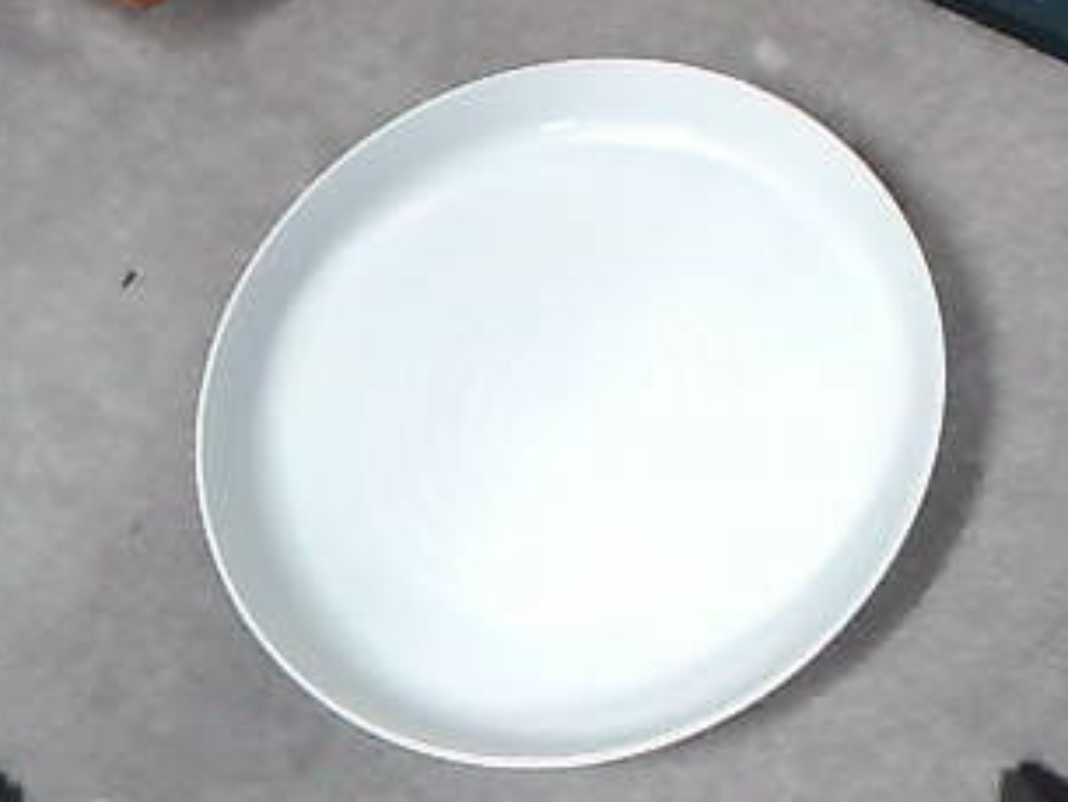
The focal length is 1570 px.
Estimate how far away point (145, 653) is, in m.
0.404
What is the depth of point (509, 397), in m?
0.399
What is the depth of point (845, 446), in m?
0.369
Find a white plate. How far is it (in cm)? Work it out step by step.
Position in the image: (572, 418)
Endpoints: (302, 683), (841, 143)
Apparent size = sqrt((841 - 302)**2 + (683 - 143)**2) = 763 px
Real size ~ 18.5 cm
Depth = focal length * real size / apparent size = 1570 * 18.5 / 763 = 38.1 cm
